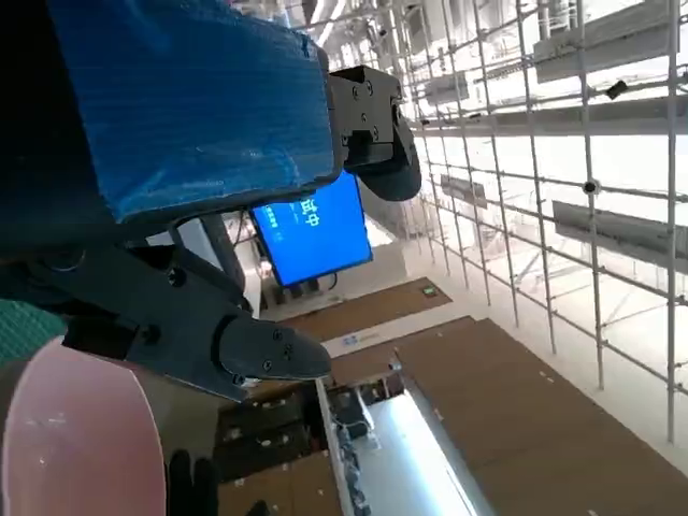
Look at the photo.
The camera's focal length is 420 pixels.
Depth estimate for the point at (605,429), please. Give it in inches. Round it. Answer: 88 inches or so.
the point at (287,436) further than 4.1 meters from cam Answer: No.
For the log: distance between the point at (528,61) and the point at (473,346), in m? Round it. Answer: The distance is about 2.12 meters.
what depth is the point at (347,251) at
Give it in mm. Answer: Roughly 1345 millimeters.
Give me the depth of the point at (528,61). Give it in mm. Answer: Its depth is about 3048 millimeters.
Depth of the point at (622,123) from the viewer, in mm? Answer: Depth: 2442 millimeters.
